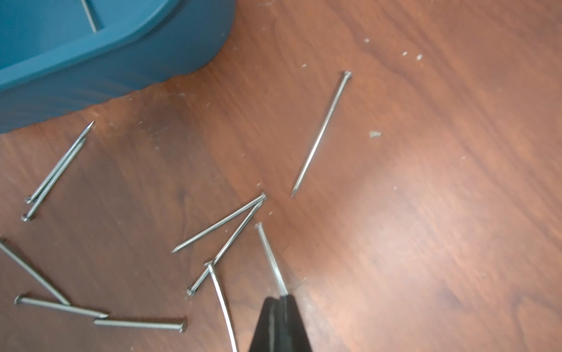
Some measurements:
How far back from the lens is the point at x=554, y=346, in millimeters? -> 131 mm from the camera.
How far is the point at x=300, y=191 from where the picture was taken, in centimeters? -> Looks like 14.9 cm.
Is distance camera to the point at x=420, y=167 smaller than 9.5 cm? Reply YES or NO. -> NO
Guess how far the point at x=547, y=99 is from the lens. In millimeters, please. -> Depth: 125 mm.
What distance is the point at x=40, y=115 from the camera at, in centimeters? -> Looks like 15.2 cm.
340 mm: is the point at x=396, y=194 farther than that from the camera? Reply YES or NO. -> NO
